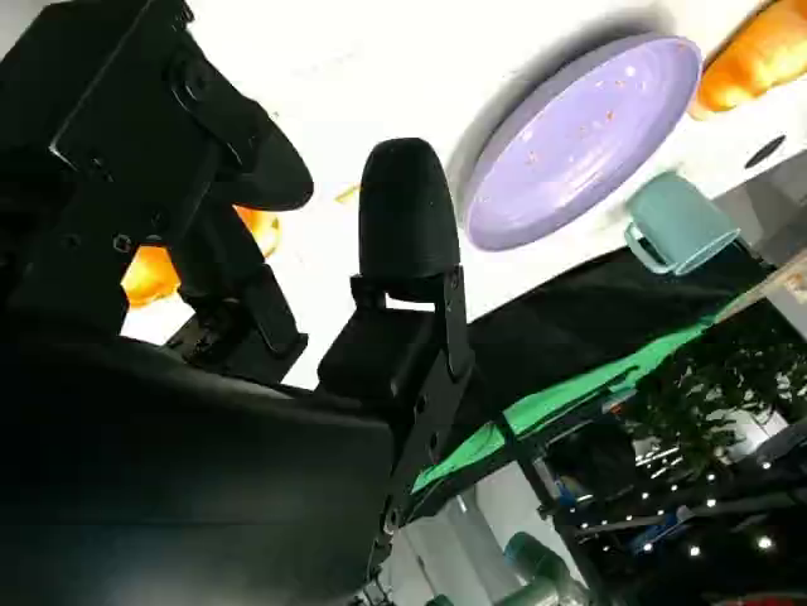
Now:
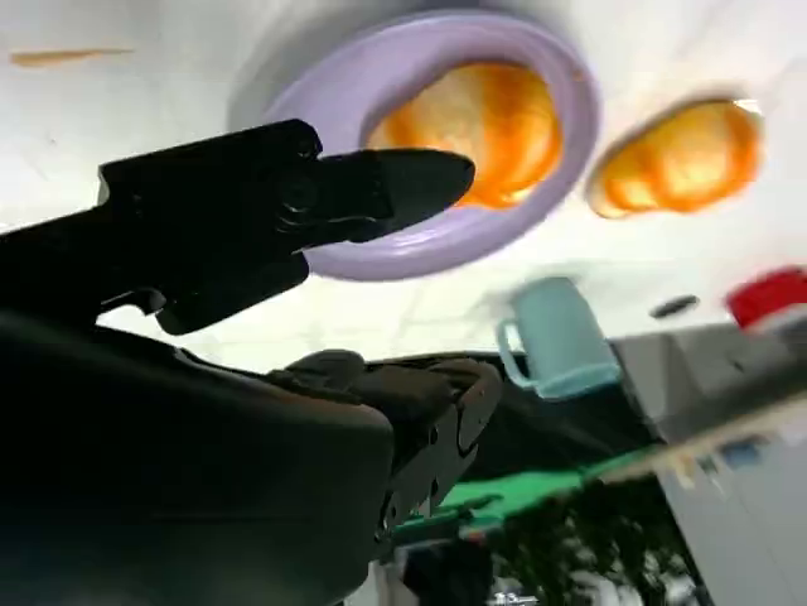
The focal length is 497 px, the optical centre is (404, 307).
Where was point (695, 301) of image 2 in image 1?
[784, 139]
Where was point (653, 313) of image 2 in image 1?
[748, 165]
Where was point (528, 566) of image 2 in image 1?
[662, 421]
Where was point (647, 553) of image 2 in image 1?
[779, 375]
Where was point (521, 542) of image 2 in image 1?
[649, 403]
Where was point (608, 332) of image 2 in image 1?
[710, 194]
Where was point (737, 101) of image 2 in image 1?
out of view
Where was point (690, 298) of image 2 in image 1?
[779, 139]
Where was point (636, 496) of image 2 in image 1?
[749, 326]
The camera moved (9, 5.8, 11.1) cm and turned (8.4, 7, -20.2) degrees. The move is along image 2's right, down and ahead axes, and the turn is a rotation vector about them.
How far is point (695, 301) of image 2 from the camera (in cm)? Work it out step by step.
Same point in image 1: (784, 139)
Lens distortion: small
Corrected for the turn = (784, 139) rotated by (-8.4, -7, 20.2) degrees = (709, 341)
Disparity in y = 341 - 301 = 40 px
Pixels from centre = 341 - 307 = 34 px
Depth = (focal length * move down - pixels from centre * move ahead) / disparity = (497 * 5.8 - 34 * 11.1) / 40 = (2882.6 - 377.4) / 40 = 2505.2 / 40 = 62.6 cm
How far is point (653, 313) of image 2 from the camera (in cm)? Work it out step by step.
Same point in image 1: (748, 165)
Lens distortion: small
Corrected for the turn = (748, 165) rotated by (-8.4, -7, 20.2) degrees = (675, 352)
Disparity in y = 352 - 313 = 39 px
Pixels from centre = 352 - 307 = 45 px
Depth = (focal length * move down - pixels from centre * move ahead) / disparity = (497 * 5.8 - 45 * 11.1) / 39 = (2882.6 - 499.5) / 39 = 2383.1 / 39 = 61.1 cm
